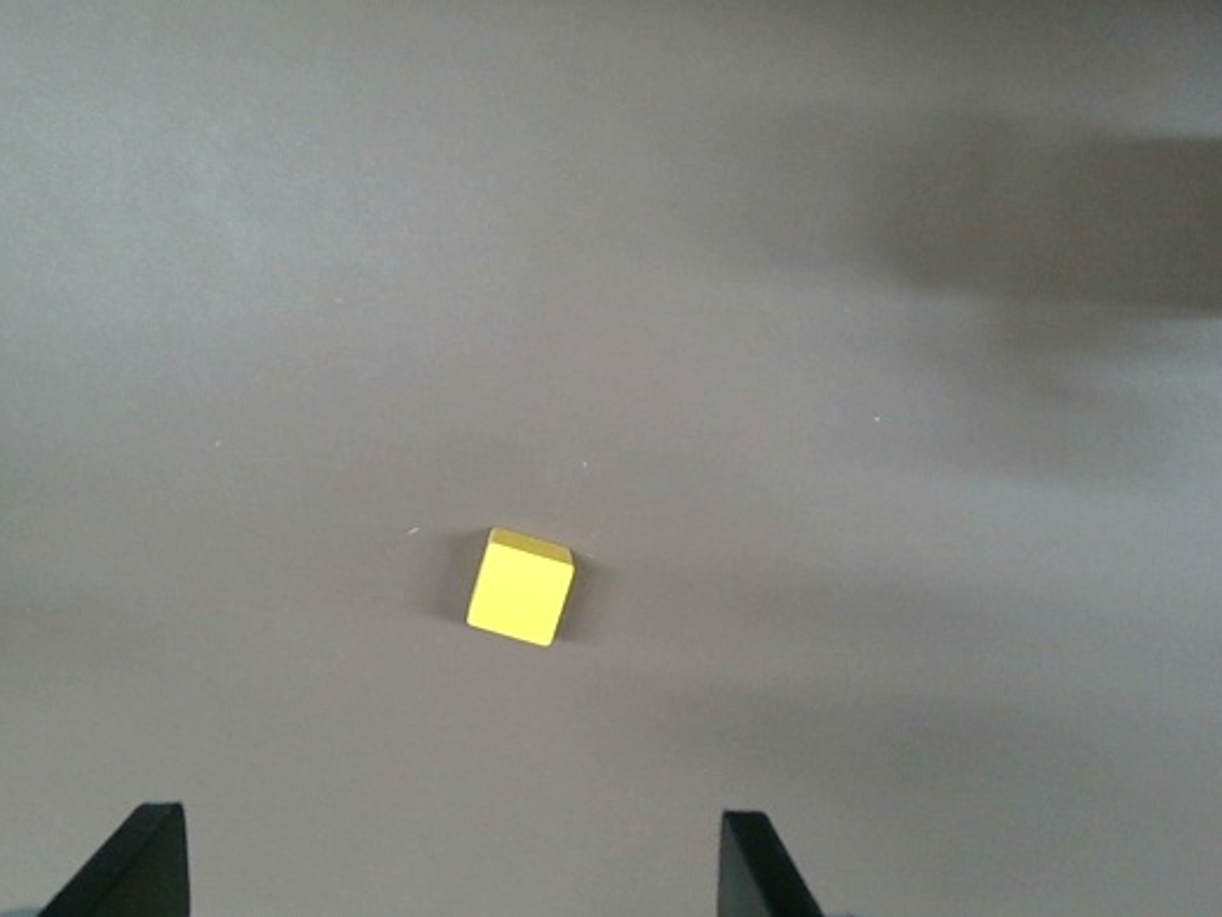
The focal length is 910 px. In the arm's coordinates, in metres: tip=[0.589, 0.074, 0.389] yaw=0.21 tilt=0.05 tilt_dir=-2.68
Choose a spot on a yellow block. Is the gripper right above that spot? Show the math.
Yellow block: at (524, 580)
Going straight down, the gripper lands at: (531, 518)
Gap right in the image ≈ -0.002 m
Gap up in the image ≈ -0.028 m
Image right, in the arm's axes = (cos(yaw), sin(yaw)) = (cos(0.21), sin(0.21)) = (0.978, 0.208)
Image up, in the arm's axes = (-sin(yaw), cos(yaw)) = (-0.208, 0.978)
Move = gap right × image right + gap up × image up = -0.002 × (0.978, 0.208) + (-0.028) × (-0.208, 0.978) = (0.004, -0.028) m
New position = tip + move = (0.589, 0.074) + (0.004, -0.028) = (0.593, 0.046) m
Distance to move = √(0.004² + (-0.028)²) = 0.028 m
Lined up (within 0.02 m)? 0.028 ≥ 0.02, so no
